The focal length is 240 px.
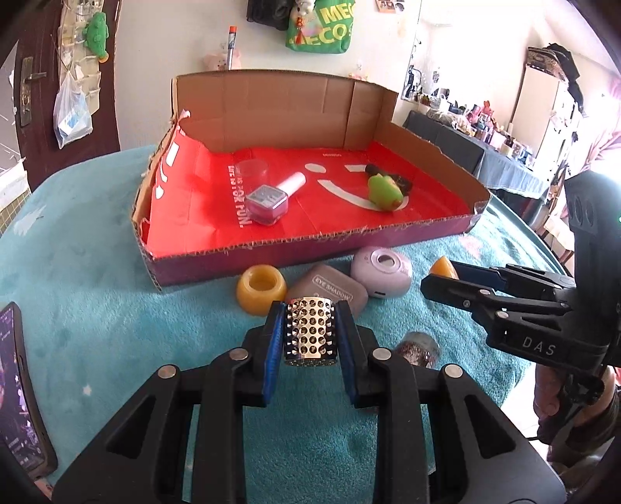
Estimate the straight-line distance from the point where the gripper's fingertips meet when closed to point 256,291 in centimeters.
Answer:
4.0

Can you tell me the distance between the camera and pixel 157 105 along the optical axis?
0.957m

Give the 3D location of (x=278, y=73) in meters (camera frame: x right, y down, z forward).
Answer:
(-0.045, -0.261, 0.286)

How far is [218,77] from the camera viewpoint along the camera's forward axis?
0.260 meters

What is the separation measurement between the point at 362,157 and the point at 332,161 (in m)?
0.072

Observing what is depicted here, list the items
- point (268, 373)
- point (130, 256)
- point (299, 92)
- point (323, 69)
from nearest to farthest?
point (268, 373) → point (130, 256) → point (299, 92) → point (323, 69)

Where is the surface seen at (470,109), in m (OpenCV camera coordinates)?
(1.172, -0.999, 1.219)

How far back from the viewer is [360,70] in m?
1.087

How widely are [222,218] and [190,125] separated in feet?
0.635

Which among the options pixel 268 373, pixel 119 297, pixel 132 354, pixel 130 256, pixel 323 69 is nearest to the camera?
pixel 268 373

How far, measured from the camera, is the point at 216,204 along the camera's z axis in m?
0.237

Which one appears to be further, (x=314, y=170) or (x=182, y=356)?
(x=314, y=170)

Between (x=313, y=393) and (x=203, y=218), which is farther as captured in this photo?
(x=203, y=218)

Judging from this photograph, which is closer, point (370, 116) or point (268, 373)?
point (268, 373)

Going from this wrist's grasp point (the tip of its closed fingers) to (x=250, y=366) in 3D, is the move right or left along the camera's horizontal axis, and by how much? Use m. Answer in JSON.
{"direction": "left", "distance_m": 0.020}

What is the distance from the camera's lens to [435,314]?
6.88 inches

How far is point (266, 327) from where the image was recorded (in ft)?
0.314

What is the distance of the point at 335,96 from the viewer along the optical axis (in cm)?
34.1

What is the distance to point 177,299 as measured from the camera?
0.152 m

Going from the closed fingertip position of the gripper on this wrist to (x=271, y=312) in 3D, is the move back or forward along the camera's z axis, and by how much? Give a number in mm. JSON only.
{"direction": "back", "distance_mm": 24}

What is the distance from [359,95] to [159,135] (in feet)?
4.146

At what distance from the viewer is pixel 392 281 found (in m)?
0.171

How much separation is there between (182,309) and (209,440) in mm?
124

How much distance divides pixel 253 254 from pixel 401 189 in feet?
0.768

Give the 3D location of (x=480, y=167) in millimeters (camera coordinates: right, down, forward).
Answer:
(831, -391, 892)

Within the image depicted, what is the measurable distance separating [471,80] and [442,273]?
6.591 ft

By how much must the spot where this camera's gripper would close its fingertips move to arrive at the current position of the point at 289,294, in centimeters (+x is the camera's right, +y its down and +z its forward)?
(-1.2, -0.4, 2.6)
